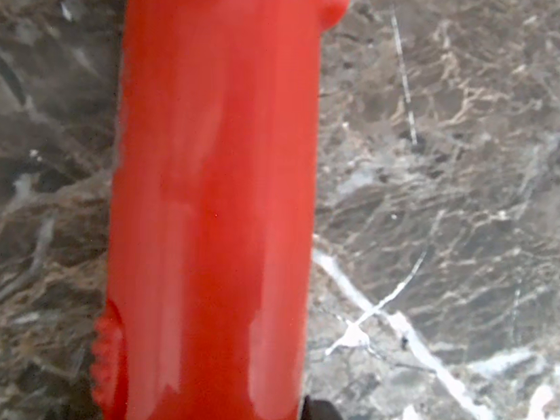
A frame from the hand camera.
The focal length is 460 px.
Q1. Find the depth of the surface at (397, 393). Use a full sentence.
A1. Seen from the camera, the surface at (397, 393) lies at a depth of 127 millimetres.

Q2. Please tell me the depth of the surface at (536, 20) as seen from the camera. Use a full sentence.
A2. In this image, the depth of the surface at (536, 20) is roughly 138 millimetres.

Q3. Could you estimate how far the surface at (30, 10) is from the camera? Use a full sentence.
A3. The estimated depth of the surface at (30, 10) from the camera is 85 millimetres.

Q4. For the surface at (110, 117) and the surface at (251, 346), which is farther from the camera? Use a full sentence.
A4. Measured from the camera, the farther of the surface at (110, 117) and the surface at (251, 346) is the surface at (110, 117).

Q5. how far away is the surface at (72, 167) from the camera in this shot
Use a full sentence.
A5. By my estimate, the surface at (72, 167) is 91 millimetres from the camera.

